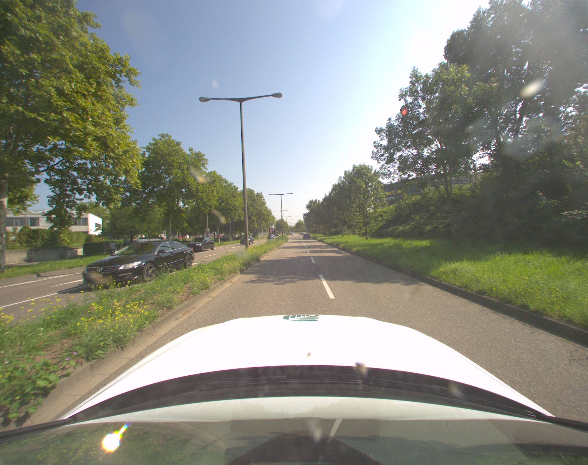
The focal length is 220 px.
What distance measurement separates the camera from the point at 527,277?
4544 millimetres

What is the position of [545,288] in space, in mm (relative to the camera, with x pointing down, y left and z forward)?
(1054, -4635, 4119)

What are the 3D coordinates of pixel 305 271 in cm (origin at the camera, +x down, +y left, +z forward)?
(158, -31, 867)

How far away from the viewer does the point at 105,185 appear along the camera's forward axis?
54.1 feet

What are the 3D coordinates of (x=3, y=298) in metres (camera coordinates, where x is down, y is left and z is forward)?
(1.92, 8.60, 6.42)

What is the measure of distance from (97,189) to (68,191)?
6.46ft

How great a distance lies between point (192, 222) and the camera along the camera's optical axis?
4151 centimetres

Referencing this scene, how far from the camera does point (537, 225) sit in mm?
9438

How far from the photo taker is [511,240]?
11.0m

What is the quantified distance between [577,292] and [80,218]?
24.4m

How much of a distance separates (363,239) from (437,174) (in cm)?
1916

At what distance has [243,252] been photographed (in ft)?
42.5

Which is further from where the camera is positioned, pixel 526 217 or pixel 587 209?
pixel 526 217

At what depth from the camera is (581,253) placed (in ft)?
21.9

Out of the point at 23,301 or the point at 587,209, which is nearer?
the point at 23,301

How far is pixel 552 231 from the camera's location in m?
8.82

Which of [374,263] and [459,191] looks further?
[459,191]

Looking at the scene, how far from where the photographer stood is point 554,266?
5.39 metres

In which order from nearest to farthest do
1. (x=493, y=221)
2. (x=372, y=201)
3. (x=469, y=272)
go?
(x=469, y=272) < (x=493, y=221) < (x=372, y=201)

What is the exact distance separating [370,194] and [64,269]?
26683 mm

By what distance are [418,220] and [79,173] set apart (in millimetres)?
27034

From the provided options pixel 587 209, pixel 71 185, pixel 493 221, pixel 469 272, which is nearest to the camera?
pixel 469 272

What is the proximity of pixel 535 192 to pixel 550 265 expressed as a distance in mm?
7907
